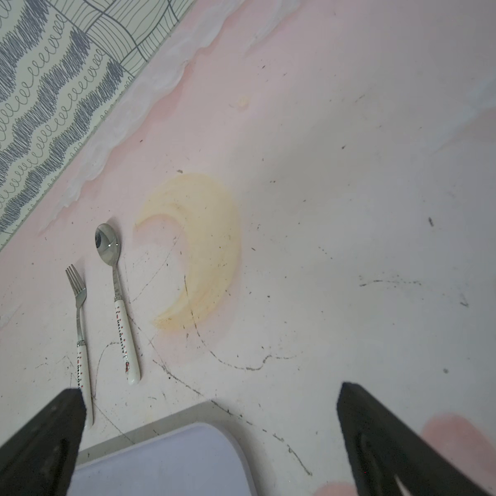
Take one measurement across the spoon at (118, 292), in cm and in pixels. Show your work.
Actual span ≈ 17.3 cm
Edges: (103, 223), (139, 380)
Span in pixels = √((139 - 103)² + (380 - 223)²) = 161 px
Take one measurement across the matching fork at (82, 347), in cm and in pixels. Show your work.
Actual span ≈ 18.5 cm
Edges: (74, 266), (91, 424)
Span in pixels = √((91 - 74)² + (424 - 266)²) = 159 px
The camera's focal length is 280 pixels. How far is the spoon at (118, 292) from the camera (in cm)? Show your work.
Distance = focal length × actual span / span in pixels = 280 × 17.3 / 161 = 30.1 cm
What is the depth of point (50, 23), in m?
0.35
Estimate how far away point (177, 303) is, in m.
0.27
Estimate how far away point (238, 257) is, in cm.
23.7
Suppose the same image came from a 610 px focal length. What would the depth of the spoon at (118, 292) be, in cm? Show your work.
Distance = focal length × actual span / span in pixels = 610 × 17.3 / 161 = 65.5 cm
